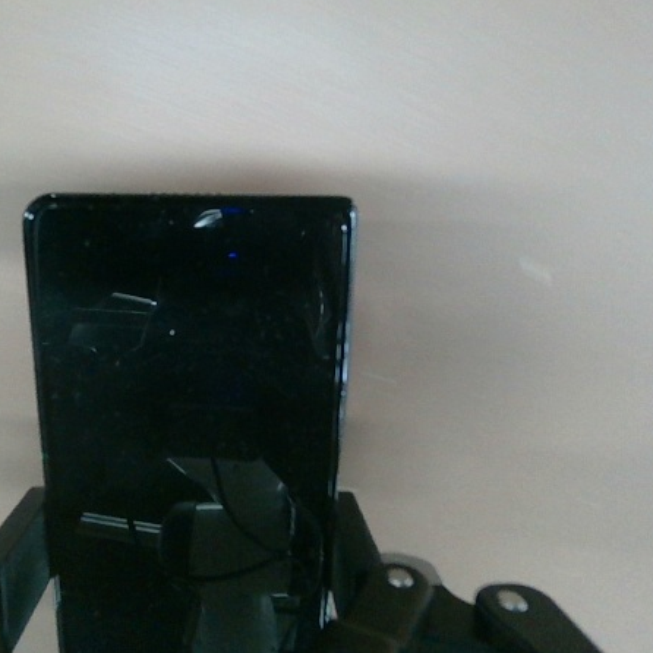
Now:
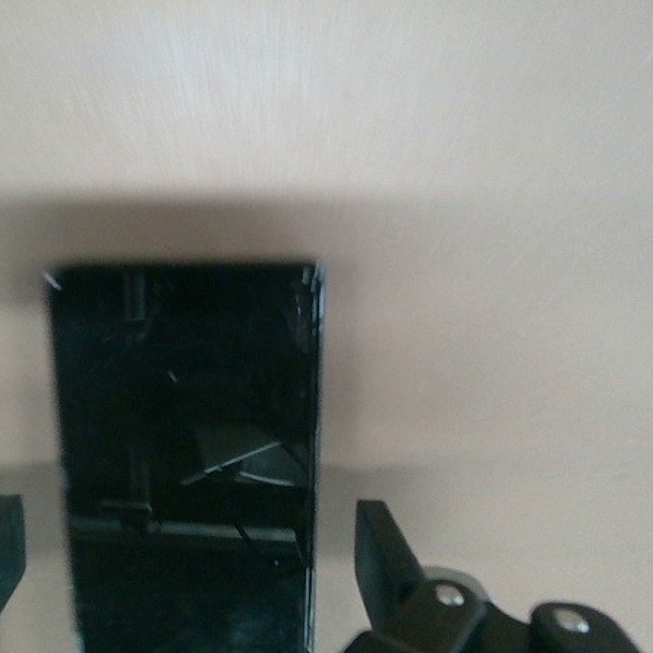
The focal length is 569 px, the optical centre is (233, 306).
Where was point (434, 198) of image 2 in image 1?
out of view
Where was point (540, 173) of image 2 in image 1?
out of view
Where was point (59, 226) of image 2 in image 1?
out of view
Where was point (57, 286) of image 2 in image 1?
moved
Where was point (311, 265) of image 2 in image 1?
moved
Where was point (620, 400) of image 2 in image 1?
out of view
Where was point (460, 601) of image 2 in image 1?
on the gripper
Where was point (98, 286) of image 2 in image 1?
moved
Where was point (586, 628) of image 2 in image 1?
on the gripper
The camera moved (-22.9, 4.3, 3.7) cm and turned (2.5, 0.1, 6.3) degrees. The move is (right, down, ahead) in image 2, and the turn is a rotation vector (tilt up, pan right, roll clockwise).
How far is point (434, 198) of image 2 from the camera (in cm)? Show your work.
In image 1: out of view, so can't triangulate
Estimated depth ~ 14.9 cm
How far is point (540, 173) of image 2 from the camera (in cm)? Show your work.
In image 1: out of view, so can't triangulate
Estimated depth ~ 14.8 cm
